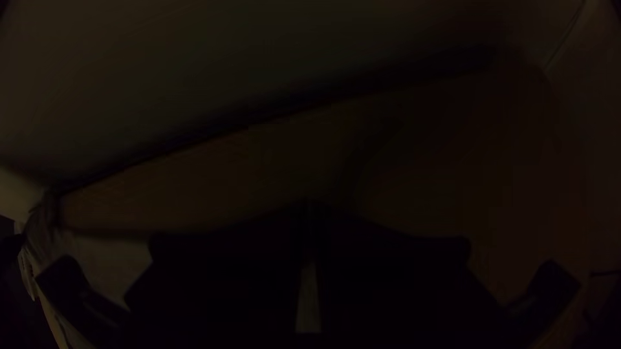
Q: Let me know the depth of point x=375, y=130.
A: It's about 13.6 centimeters away.
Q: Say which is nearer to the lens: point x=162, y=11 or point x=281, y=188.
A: Closer: point x=162, y=11
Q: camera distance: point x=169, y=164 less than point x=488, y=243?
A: no
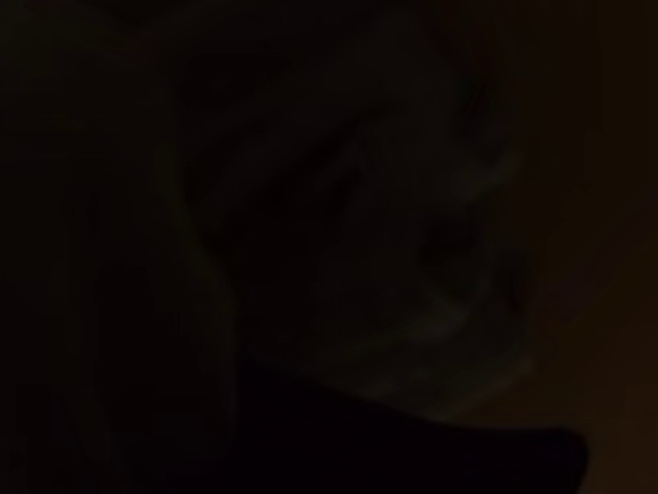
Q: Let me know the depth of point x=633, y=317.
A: It's about 27.9 centimeters away.
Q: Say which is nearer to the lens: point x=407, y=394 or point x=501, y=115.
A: Closer: point x=407, y=394
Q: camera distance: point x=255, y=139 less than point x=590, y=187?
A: yes
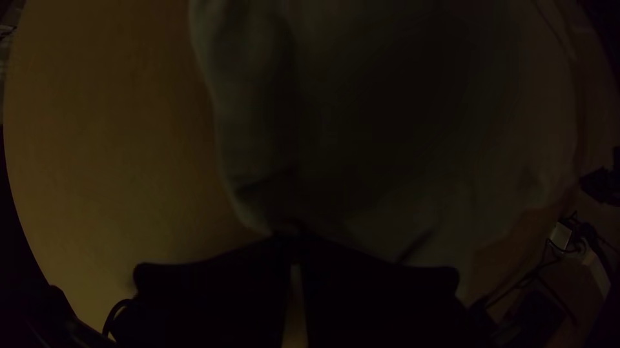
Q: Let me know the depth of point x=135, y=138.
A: It's about 10.2 centimeters away.
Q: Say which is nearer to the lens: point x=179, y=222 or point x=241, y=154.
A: Closer: point x=241, y=154
